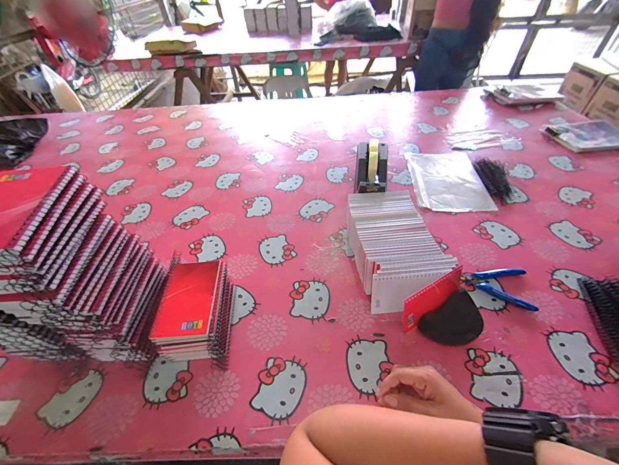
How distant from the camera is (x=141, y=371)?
0.42 meters

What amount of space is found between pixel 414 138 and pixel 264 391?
0.85 meters

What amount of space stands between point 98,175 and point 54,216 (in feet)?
2.24

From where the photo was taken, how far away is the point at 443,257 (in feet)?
1.51

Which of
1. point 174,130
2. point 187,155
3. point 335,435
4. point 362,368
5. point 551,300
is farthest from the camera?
point 174,130

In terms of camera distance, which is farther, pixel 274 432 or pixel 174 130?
pixel 174 130

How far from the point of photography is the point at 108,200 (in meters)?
0.73

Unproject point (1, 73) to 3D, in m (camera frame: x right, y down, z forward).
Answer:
(-1.488, -0.768, 1.300)

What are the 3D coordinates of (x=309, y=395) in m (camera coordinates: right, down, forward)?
(0.000, 0.242, 0.400)

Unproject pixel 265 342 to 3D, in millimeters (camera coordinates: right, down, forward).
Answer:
(-74, 186, 456)

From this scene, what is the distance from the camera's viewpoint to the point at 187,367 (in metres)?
0.43

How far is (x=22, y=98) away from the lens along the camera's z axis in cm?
133.3

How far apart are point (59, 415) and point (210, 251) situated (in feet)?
1.11

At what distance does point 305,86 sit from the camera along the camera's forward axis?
2.49 metres

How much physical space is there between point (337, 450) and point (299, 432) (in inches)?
1.76

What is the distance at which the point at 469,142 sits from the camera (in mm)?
868

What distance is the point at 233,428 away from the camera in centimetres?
37.6

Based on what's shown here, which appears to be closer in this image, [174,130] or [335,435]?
[335,435]

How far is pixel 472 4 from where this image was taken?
4.769 feet

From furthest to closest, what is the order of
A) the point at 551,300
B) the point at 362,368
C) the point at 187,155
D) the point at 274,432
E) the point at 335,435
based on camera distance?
1. the point at 187,155
2. the point at 551,300
3. the point at 362,368
4. the point at 274,432
5. the point at 335,435

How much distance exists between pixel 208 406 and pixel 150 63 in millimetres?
2259

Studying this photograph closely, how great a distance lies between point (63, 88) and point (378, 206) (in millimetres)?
2007

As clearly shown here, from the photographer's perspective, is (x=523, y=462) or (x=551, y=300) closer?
(x=523, y=462)
